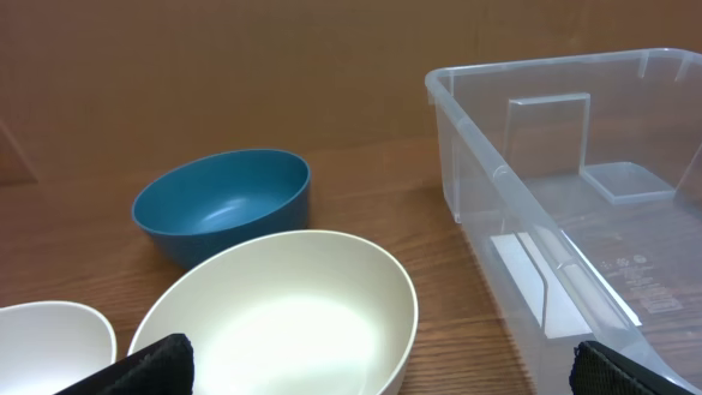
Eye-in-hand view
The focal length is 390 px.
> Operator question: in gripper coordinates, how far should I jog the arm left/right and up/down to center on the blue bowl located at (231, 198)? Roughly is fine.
18 centimetres to the left, 11 centimetres down
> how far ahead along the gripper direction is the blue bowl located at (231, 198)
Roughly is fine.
35 centimetres
